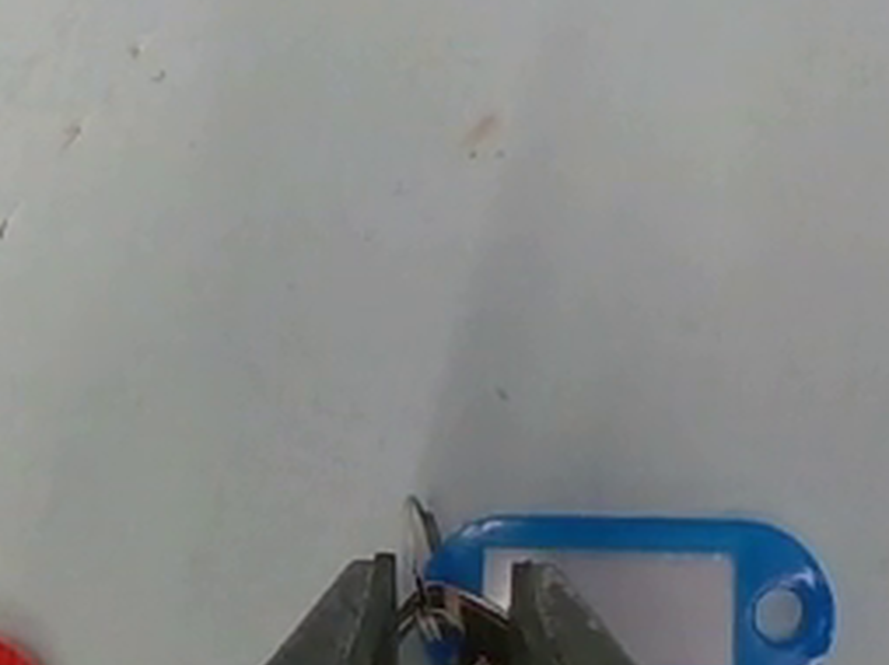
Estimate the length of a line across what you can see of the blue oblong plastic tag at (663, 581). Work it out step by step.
True span ≈ 4.0 cm
Edge pixels: (519, 515), (824, 656)
Span in the image = √((824 - 519)² + (656 - 515)²) = 336 px
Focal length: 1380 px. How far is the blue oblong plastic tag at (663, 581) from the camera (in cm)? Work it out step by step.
Depth = focal length · true span / span in the image = 1380 · 4.0 / 336 = 16.4 cm
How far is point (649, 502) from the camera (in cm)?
16.7
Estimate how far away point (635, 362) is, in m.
0.170
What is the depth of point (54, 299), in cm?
17.8
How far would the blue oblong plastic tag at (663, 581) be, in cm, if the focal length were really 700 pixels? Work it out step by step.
Depth = focal length · true span / span in the image = 700 · 4.0 / 336 = 8.3 cm
